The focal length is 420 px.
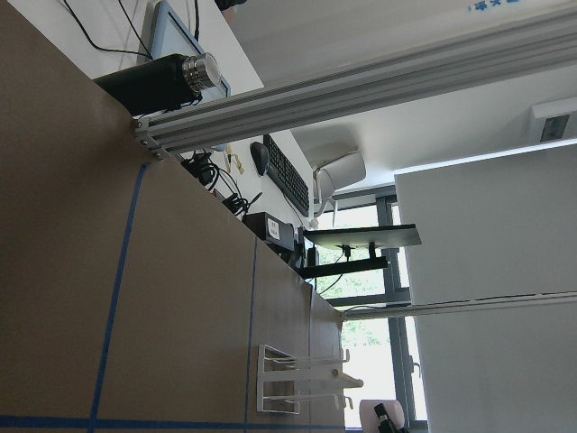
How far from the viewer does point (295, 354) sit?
110.6 cm

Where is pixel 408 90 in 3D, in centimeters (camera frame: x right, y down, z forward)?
(14.7, -15.7, 51.2)

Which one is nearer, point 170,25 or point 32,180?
point 32,180

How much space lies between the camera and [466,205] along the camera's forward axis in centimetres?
278.6

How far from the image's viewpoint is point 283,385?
0.983 m

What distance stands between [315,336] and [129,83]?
93.0cm

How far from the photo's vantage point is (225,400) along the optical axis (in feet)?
2.418

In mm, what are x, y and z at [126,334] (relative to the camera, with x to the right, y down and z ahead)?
(-208, 148, 537)

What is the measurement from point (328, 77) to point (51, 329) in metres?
0.421

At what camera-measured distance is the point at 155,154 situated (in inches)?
25.12

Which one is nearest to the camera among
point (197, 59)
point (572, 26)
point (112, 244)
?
point (572, 26)

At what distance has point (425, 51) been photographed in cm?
48.5

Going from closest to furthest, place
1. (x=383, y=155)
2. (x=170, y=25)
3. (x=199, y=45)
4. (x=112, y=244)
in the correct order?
(x=112, y=244) < (x=170, y=25) < (x=199, y=45) < (x=383, y=155)

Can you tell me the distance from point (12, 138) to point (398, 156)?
266.1cm

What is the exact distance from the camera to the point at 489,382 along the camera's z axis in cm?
235.3

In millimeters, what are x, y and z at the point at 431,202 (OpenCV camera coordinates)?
(976, -113, 2874)

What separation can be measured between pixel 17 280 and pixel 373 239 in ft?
3.297

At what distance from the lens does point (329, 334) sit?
4.753 ft

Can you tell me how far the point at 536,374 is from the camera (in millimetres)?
2282

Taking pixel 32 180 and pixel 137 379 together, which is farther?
pixel 137 379

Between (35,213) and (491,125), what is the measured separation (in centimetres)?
264.9

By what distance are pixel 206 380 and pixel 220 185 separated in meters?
0.510

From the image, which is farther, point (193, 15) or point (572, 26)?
point (193, 15)
